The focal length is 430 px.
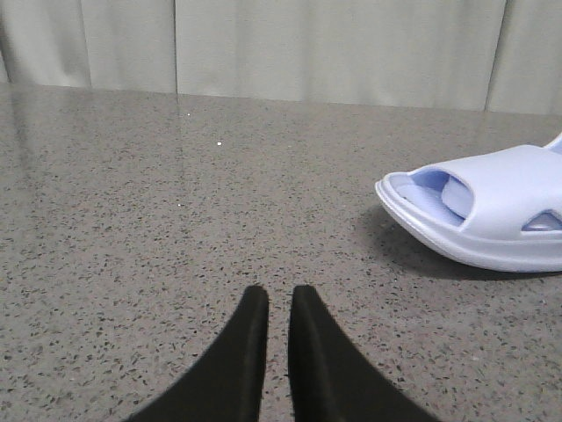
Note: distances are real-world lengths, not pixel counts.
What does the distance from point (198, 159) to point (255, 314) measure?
12.67 inches

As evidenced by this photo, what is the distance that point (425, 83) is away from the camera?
0.60 m

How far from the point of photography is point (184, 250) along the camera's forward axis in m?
0.27

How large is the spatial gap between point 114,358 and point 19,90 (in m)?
0.52

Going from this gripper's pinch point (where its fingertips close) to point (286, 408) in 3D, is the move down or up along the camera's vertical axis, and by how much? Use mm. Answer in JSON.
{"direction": "down", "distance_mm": 53}

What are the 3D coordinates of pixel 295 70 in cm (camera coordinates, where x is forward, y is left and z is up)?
(59.6, -1.9, 16.9)

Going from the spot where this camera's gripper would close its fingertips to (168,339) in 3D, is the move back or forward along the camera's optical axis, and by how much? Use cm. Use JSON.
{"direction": "forward", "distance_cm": 8.7}

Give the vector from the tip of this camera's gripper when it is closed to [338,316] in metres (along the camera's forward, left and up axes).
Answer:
(0.108, -0.030, -0.030)

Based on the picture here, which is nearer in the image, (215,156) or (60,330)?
(60,330)

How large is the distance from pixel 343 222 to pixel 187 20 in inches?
15.39

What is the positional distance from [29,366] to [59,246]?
0.09 metres

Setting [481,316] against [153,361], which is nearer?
[153,361]

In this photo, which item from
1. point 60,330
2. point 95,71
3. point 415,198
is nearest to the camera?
point 60,330

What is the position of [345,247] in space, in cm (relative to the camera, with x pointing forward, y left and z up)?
(28.1, -4.2, -3.5)

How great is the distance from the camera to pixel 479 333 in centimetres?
21.9

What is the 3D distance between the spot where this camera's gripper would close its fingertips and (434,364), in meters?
0.12

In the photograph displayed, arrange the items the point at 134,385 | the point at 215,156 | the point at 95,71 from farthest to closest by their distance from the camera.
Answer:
the point at 95,71 > the point at 215,156 > the point at 134,385

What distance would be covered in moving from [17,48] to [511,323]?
65.4 centimetres

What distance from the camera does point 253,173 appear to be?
0.38 m

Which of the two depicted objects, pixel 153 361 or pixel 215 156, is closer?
pixel 153 361

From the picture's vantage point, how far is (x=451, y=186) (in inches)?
11.33

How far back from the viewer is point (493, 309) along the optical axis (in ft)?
0.77

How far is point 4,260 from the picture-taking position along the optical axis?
0.823 feet

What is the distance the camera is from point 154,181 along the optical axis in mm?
356

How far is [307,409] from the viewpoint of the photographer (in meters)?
0.08

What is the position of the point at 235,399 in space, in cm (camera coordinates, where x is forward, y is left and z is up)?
(6.5, 0.7, -3.1)

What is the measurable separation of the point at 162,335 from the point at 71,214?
14.0cm
